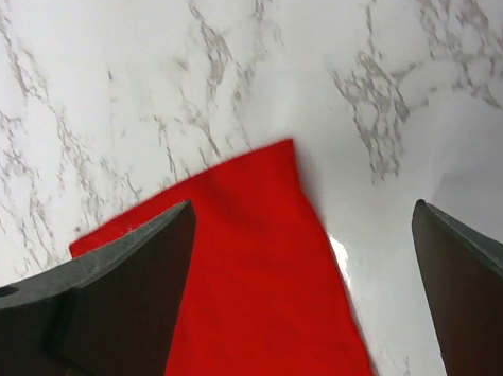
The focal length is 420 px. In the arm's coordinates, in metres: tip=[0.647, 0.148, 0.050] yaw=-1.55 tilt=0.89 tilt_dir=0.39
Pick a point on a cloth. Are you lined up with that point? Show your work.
Cloth: pixel (265, 336)
Spot straight below the gripper: (333, 201)
Offset right in the picture ~ -0.033 m
Offset up in the picture ~ -0.067 m
Picture right, in the arm's axes = (cos(yaw), sin(yaw)) = (cos(-1.55), sin(-1.55)) = (0.021, -1.000)
Picture up, in the arm's axes = (-sin(yaw), cos(yaw)) = (1.000, 0.021)
Move = offset right * picture right + offset up * picture up = -0.033 * (0.021, -1.000) + (-0.067) * (1.000, 0.021) = (-0.068, 0.032) m
Goal = tip + move = (0.647, 0.148) + (-0.068, 0.032) = (0.579, 0.180) m
Length of the move = sqrt((-0.068)**2 + 0.032**2) = 0.075 m
Lined up (within 0.02 m)? 0.075 >= 0.02, so no
